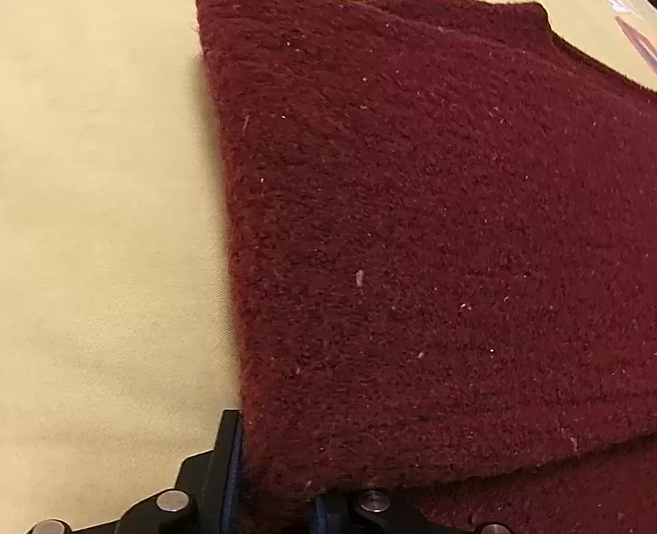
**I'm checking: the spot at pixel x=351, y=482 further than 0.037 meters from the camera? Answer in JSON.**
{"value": true}

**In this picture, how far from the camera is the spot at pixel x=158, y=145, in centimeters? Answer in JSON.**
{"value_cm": 13.2}

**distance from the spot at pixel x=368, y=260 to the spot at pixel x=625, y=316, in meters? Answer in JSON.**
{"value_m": 0.106}

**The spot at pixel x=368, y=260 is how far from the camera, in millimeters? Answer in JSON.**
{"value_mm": 109}

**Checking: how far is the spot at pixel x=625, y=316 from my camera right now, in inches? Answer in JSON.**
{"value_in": 4.9}

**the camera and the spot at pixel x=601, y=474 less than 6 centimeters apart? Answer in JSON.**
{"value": false}

